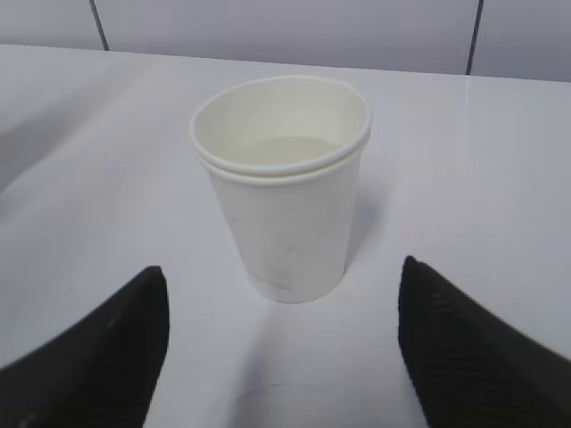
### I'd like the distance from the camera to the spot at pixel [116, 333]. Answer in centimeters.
8.8 cm.

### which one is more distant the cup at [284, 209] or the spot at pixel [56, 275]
The spot at pixel [56, 275].

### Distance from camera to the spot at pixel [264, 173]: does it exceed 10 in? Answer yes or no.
No.

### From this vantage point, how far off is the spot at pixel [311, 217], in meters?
0.172 m.

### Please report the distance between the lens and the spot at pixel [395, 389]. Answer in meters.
0.172 m.

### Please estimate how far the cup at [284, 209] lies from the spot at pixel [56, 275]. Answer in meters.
0.149 m.

